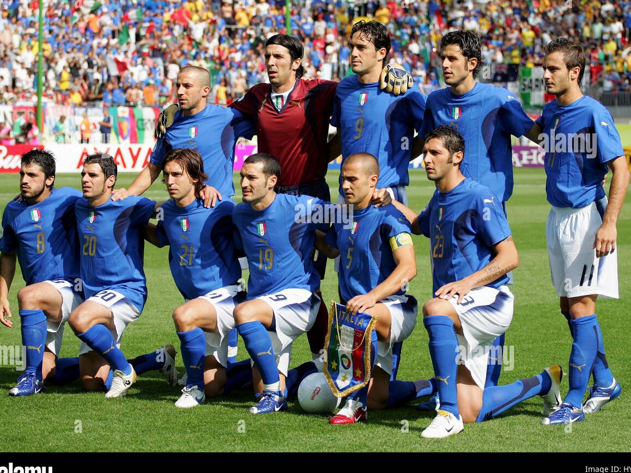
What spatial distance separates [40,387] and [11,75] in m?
45.4

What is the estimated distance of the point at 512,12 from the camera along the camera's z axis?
67733 mm

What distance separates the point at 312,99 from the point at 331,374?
2604 millimetres

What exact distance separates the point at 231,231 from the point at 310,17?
2139 inches

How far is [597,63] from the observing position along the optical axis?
62.6 meters

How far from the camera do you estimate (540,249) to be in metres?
26.3

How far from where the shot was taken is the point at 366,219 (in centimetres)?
1131

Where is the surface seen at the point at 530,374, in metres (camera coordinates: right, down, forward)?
(1.53, 0.98, 13.23)

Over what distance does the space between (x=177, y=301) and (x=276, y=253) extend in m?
7.21

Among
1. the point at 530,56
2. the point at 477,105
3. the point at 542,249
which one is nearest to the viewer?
the point at 477,105

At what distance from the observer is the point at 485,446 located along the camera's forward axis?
9689 millimetres

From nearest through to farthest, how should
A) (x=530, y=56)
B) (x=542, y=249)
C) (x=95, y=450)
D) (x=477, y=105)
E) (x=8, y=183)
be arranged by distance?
(x=95, y=450), (x=477, y=105), (x=542, y=249), (x=8, y=183), (x=530, y=56)

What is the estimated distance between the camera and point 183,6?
65.1 m

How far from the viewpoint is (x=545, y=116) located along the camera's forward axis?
11.6 m

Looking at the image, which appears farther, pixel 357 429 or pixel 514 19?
pixel 514 19

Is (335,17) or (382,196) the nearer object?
(382,196)

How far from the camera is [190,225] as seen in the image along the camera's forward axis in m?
12.4

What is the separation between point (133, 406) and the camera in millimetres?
11730

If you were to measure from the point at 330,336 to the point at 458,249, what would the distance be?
38.6 inches

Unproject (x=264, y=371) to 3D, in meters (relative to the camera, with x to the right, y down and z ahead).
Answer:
(-0.31, 0.84, 11.48)

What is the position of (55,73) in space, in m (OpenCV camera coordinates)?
(-8.10, -5.08, 57.86)

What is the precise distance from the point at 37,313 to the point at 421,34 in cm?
5487

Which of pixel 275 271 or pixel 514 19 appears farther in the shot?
pixel 514 19
